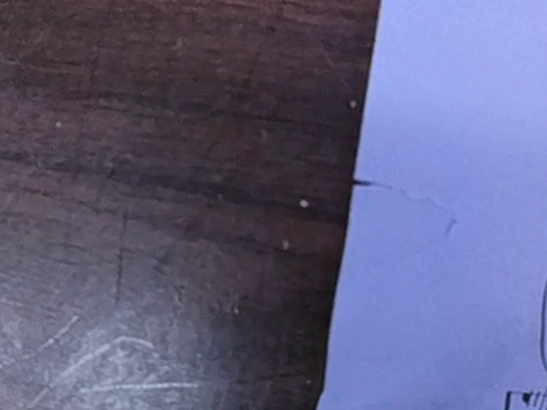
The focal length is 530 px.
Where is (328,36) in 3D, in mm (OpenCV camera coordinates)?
(8, -25, 75)

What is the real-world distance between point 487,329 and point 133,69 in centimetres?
6.9

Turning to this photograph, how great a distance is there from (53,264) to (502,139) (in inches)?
2.97

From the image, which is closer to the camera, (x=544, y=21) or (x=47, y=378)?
(x=544, y=21)

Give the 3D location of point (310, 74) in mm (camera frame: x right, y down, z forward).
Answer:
(5, -19, 76)

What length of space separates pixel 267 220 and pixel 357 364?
2.7 cm

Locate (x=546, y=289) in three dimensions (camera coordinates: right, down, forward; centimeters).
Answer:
(4.3, 1.3, 7.5)

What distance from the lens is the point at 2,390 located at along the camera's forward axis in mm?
92

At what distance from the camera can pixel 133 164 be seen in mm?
82

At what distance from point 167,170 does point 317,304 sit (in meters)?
0.031

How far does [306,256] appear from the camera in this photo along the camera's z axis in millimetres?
81

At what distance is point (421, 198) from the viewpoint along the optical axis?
76mm

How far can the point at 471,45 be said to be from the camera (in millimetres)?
72

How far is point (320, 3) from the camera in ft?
0.245

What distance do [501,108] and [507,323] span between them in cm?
3.4

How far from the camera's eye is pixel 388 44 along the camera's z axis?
7.4 cm

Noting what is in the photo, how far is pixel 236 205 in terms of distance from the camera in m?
0.081

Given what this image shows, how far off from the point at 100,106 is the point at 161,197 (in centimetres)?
1.8

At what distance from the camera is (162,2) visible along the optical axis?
7.7 cm
